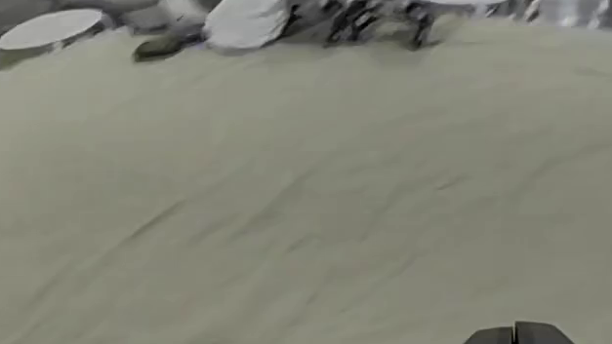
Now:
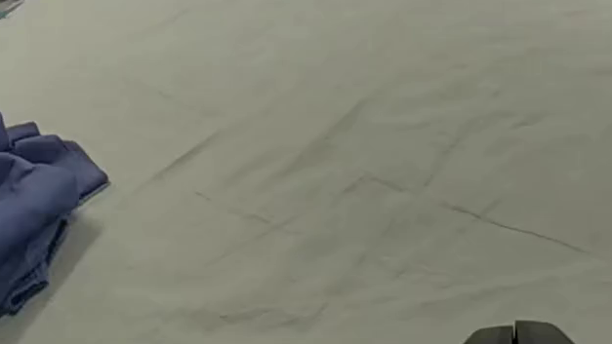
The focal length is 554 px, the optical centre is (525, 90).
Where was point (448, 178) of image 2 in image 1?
[381, 234]
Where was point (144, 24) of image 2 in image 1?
[108, 104]
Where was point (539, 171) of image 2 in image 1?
[459, 225]
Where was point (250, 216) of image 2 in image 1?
[212, 270]
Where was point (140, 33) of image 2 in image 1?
[104, 112]
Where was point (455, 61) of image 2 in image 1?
[388, 135]
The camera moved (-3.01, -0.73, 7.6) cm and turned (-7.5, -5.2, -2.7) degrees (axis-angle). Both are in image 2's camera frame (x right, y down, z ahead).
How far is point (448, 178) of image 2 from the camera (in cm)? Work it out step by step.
Same point in image 1: (381, 234)
Lens distortion: too large to triangulate
Depth by eye ≈ 41.9 cm
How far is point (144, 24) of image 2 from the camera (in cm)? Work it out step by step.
Same point in image 1: (108, 104)
Lens distortion: too large to triangulate
Depth by eye ≈ 64.0 cm
